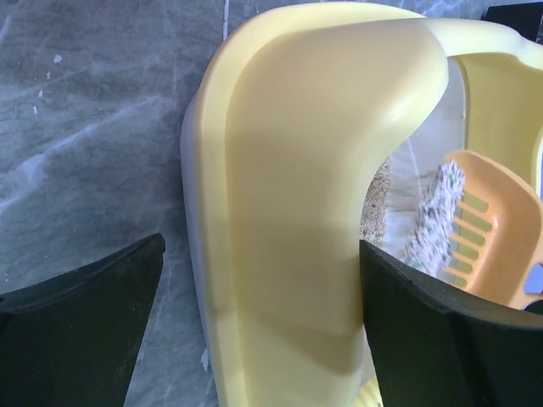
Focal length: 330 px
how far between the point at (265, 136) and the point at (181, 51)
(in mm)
approximately 125 mm

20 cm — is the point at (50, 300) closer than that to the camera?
yep

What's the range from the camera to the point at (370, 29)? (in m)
approximately 0.121 m

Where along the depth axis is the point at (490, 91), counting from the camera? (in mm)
approximately 267 mm

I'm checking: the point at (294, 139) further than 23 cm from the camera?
nope

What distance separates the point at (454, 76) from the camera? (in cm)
approximately 28.4 cm

